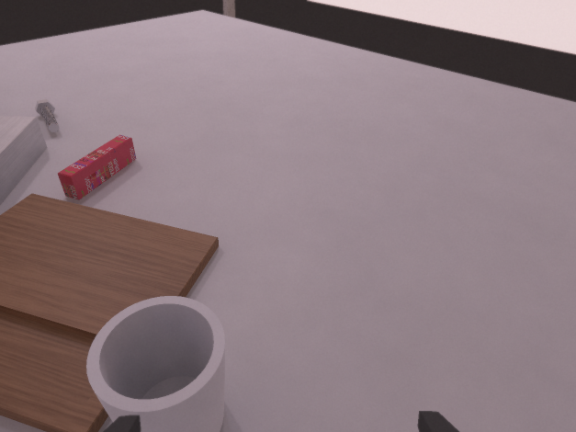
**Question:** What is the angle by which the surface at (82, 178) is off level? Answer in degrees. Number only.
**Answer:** 90

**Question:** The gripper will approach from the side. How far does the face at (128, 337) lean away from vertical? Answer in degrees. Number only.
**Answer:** 3

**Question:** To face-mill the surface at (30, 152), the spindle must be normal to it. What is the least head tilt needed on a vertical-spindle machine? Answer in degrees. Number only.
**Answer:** 90

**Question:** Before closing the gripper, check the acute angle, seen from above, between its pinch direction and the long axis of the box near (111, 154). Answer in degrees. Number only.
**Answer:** 69

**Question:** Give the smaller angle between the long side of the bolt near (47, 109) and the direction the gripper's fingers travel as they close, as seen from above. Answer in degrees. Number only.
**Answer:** 58

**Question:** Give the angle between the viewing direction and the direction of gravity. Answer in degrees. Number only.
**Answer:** 52

